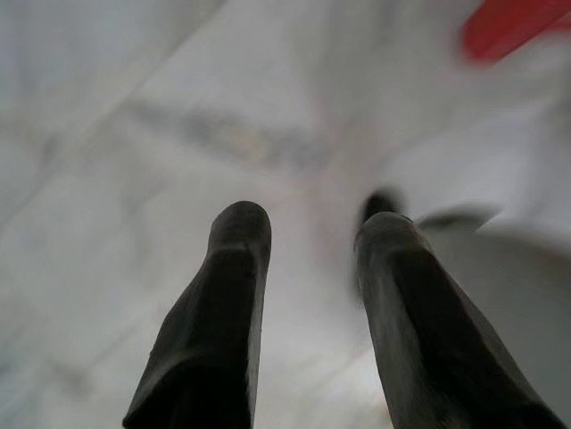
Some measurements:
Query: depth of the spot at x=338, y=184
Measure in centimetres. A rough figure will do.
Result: 63 centimetres
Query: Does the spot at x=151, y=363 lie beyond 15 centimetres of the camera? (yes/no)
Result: no
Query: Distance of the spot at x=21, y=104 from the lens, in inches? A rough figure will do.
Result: 33 inches
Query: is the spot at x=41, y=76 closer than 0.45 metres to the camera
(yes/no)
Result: no
